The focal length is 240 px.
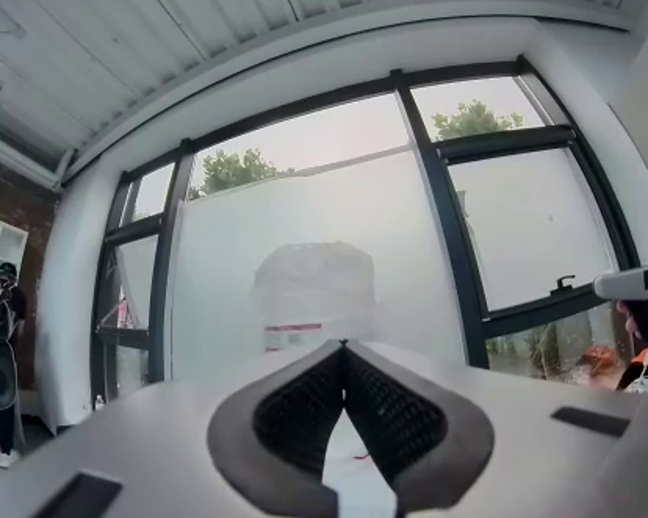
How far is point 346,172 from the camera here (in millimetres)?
1192

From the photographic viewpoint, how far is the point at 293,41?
3.392 feet

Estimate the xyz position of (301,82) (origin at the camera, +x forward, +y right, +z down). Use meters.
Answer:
(1.238, -0.158, -1.103)

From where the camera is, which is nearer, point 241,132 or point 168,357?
point 168,357

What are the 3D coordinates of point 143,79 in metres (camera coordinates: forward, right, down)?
(1.232, -1.395, -1.294)

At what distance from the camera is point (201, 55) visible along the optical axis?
1169 millimetres

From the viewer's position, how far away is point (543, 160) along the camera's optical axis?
844mm

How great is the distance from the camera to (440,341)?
0.891 meters

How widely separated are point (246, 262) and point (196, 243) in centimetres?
43.4

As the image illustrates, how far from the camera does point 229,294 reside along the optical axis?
4.112 ft

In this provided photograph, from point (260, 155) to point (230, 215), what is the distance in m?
0.440

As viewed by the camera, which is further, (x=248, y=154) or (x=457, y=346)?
(x=248, y=154)

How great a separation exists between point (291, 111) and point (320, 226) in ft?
2.837

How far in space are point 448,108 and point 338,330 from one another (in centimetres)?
140.1

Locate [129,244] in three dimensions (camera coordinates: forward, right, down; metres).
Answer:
(1.722, -1.666, -0.076)

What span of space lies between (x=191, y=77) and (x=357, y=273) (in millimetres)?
1736

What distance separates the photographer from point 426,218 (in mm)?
1010

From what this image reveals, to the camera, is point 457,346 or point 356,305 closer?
point 356,305

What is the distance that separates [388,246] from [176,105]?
1762 mm

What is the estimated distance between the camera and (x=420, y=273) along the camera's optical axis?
0.973 metres

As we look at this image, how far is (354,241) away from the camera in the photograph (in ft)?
3.601
